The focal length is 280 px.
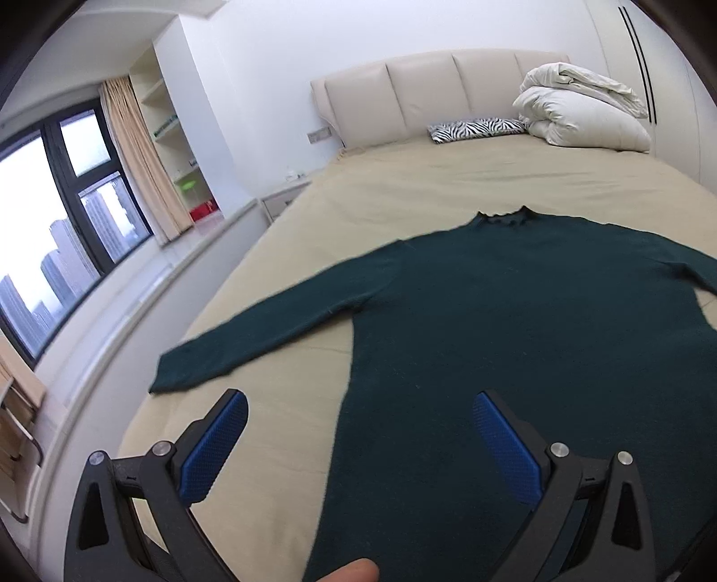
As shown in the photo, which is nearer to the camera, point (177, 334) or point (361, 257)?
point (361, 257)

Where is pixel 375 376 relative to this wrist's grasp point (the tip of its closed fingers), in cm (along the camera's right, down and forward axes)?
(1.6, 2.9, 12.5)

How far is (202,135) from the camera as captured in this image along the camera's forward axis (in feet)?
5.633

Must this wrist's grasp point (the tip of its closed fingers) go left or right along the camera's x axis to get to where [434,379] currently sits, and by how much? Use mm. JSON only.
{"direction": "right", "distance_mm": 67}

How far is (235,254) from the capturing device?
1449 mm

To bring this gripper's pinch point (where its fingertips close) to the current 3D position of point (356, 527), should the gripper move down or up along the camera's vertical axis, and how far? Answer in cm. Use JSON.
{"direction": "down", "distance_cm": 12.3}

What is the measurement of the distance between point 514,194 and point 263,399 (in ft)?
2.026

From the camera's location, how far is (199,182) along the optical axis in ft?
7.255

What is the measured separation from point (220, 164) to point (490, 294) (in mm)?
2392

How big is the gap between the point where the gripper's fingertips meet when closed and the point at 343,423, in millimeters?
115

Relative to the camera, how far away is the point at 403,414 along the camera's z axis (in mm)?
216

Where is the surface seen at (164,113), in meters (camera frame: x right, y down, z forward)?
(-1.931, -1.940, 1.681)

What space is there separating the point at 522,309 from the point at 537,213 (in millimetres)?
269

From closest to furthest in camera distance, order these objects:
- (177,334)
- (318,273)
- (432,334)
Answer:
(432,334) → (318,273) → (177,334)

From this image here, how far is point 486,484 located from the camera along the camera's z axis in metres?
0.147

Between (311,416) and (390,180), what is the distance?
2.553ft

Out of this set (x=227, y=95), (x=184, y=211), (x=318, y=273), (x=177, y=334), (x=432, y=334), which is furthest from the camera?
(x=184, y=211)

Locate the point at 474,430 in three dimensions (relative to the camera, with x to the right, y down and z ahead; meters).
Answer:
(0.089, 0.094, 0.184)

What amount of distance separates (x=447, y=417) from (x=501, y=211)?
1.392 ft

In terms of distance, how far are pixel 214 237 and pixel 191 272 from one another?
0.265 meters

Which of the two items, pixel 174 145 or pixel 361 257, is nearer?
pixel 361 257

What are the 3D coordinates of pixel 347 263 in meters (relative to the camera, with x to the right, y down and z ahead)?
(-0.018, -0.073, 0.434)

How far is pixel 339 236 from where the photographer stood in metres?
0.555

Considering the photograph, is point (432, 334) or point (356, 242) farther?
point (356, 242)

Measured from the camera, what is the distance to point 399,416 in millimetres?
216

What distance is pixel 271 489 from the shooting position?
0.194 metres

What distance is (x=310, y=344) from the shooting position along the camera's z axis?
12.72 inches
